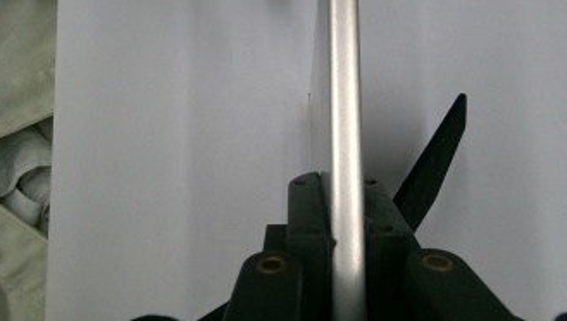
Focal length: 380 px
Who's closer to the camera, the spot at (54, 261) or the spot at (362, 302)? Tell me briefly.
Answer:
It's the spot at (362, 302).
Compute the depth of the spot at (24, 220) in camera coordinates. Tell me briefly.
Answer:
It's roughly 28.3cm from the lens.
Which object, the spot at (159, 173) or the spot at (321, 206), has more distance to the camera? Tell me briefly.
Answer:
The spot at (159, 173) sits farther back.
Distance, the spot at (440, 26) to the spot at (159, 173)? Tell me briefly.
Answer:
That's roughly 20.9cm.
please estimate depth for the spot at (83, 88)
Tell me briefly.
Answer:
26.1cm.
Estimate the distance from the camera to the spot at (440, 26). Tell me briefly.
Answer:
The camera is 24.6cm from the spot at (440, 26).
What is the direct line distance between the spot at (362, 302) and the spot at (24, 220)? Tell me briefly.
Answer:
The distance is about 29.4cm.
